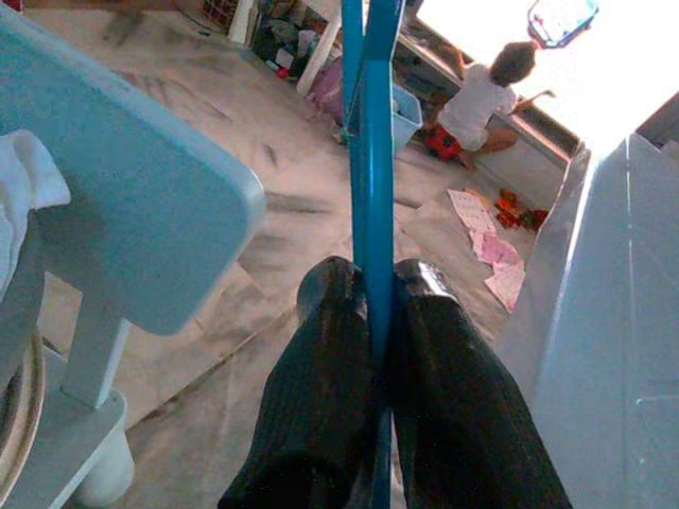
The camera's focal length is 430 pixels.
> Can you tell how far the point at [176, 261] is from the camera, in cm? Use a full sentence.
Seen from the camera, the point at [176, 261] lies at a depth of 33.2 cm.
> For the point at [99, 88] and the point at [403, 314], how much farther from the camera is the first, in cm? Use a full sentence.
With the point at [403, 314] set to zero depth, the point at [99, 88] sits at 21.6 cm.
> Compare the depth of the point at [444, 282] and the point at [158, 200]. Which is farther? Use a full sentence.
In terms of distance to the camera, between the point at [444, 282] and the point at [158, 200] the larger belongs to the point at [158, 200].
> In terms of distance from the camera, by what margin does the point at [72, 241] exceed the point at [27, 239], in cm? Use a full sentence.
The depth of the point at [72, 241] exceeds that of the point at [27, 239] by 10.0 cm.
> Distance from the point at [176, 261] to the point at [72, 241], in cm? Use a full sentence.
The distance separating the point at [72, 241] and the point at [176, 261] is roughly 9.7 cm.
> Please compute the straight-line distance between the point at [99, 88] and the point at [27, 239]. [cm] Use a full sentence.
As the crow flies, the point at [99, 88] to the point at [27, 239] is 11.5 cm.
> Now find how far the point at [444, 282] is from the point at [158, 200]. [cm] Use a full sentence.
From the point at [158, 200] to the point at [444, 282] it is 27.6 cm.
